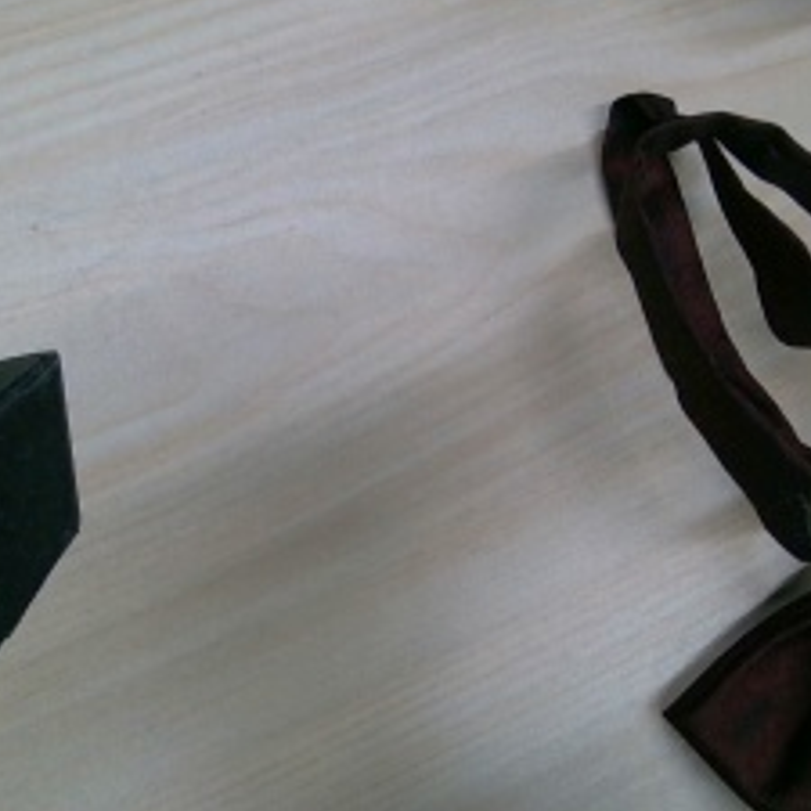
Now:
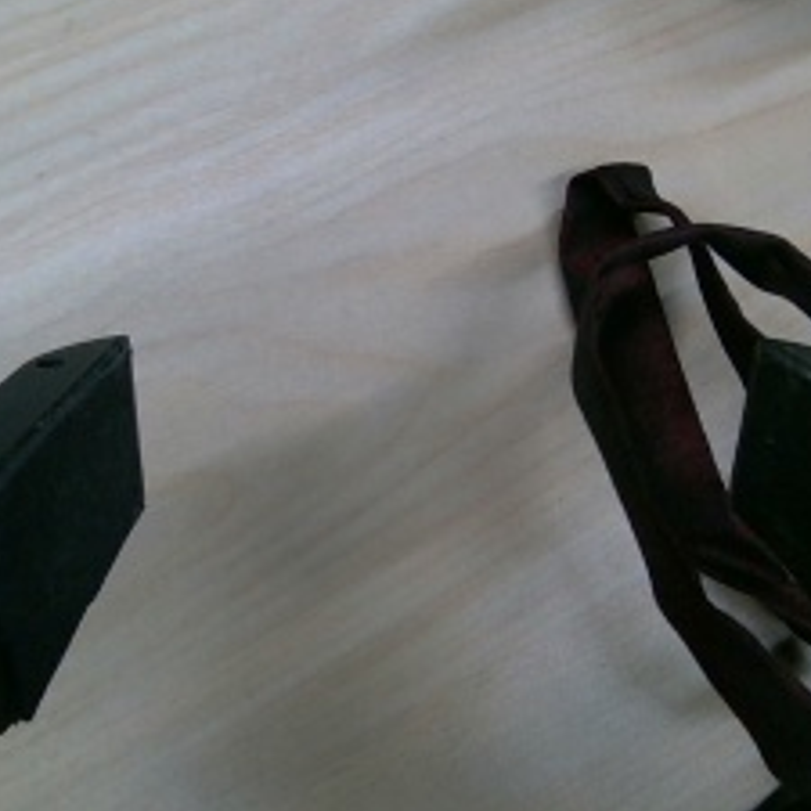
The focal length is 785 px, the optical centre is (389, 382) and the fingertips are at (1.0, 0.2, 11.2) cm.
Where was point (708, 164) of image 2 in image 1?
[720, 103]
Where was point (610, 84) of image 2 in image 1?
[644, 39]
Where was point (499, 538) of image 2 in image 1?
[544, 381]
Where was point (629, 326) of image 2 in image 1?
[657, 213]
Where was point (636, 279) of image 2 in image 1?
[661, 175]
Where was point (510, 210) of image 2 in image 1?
[562, 128]
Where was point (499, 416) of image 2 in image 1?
[551, 283]
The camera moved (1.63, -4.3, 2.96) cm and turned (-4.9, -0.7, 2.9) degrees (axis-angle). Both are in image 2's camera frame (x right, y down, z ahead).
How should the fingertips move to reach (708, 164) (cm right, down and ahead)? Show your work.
In image 1: (720, 103)
Lens distortion: small
Without the rotation = (720, 103) rotated by (4.9, 0.7, -2.9) degrees = (727, 5)
Shift in y = 5 - 164 = -159 px
Pixels from centre = 5 - 382 = -377 px
Depth = (focal length * move down - pixels from centre * move ahead) / shift = (785 * (-4.3) - (-377) * 2.96) / (-159) = (-3375.5 - (-1115.92)) / (-159) = -2259.58 / (-159) = 14.2 cm
Right of the camera = (x - centre x) * depth / focal length = (708 - 389) * 14.2 / 785 = 5.8 cm
Down from the camera = (y - centre y) * depth / focal length = (164 - 382) * 14.2 / 785 = -3.9 cm
Offset = (right, down, depth) - fingertips = (5.8, -3.9, 14.2) - (1.0, 0.2, 11.2) = (4.8, -4.1, 3.0) cm
If I closed now, would that point be between the fingertips? no
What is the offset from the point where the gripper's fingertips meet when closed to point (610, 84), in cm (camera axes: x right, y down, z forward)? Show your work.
In image 1: (644, 39)
Lens distortion: small
Without the rotation = (644, 39) rotated by (4.9, 0.7, -2.9) degrees = (646, -59)
Shift in y = -59 - 84 = -143 px
Pixels from centre = -59 - 382 = -441 px
Depth = (focal length * move down - pixels from centre * move ahead) / shift = (785 * (-4.3) - (-441) * 2.96) / (-143) = (-3375.5 - (-1305.36)) / (-143) = -2070.14 / (-143) = 14.5 cm
Right of the camera = (x - centre x) * depth / focal length = (610 - 389) * 14.5 / 785 = 4.1 cm
Down from the camera = (y - centre y) * depth / focal length = (84 - 382) * 14.5 / 785 = -5.5 cm
Offset = (right, down, depth) - fingertips = (4.1, -5.5, 14.5) - (1.0, 0.2, 11.2) = (3.1, -5.7, 3.3) cm
If I closed now, would that point be between the fingertips? no
